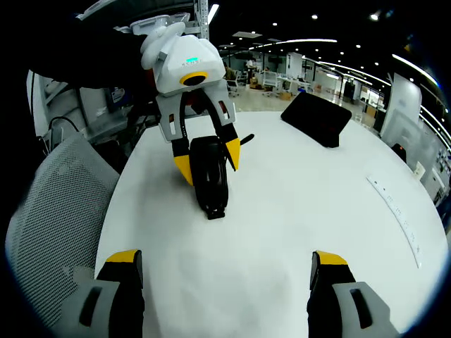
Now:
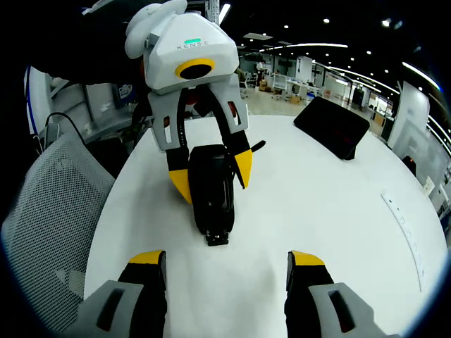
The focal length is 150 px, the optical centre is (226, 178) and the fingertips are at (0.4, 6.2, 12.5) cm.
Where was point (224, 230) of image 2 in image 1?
[221, 205]
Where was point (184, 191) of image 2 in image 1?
[187, 173]
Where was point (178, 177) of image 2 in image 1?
[181, 161]
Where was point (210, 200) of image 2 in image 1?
[208, 175]
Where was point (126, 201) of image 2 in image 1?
[132, 194]
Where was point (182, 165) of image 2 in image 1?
[185, 152]
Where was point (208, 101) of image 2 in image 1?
[203, 101]
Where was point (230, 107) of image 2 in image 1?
[220, 105]
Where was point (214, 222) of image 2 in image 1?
[212, 197]
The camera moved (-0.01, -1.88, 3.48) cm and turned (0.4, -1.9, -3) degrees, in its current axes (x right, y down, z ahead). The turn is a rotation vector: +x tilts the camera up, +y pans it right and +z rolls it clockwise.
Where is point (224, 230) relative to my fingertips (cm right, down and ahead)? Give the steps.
In image 1: (221, 205)
Lens distortion: too large to triangulate
Depth ≈ 15.7 cm
Right of the camera ≈ -0.2 cm
Down from the camera ≈ 5.6 cm
Offset = (right, down, depth) − fingertips = (-0.2, 5.6, 15.7) − (0.4, 6.2, 12.5) = (-0.6, -0.6, 3.2) cm
Would closing now pinch that exact spot? no
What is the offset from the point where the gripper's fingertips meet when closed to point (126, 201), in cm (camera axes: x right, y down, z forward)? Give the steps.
In image 1: (132, 194)
Lens distortion: too large to triangulate
Depth ≈ 21.2 cm
Right of the camera ≈ -17.0 cm
Down from the camera ≈ 3.9 cm
Offset = (right, down, depth) − fingertips = (-17.0, 3.9, 21.2) − (0.4, 6.2, 12.5) = (-17.4, -2.3, 8.7) cm
Would closing now pinch that exact spot? no
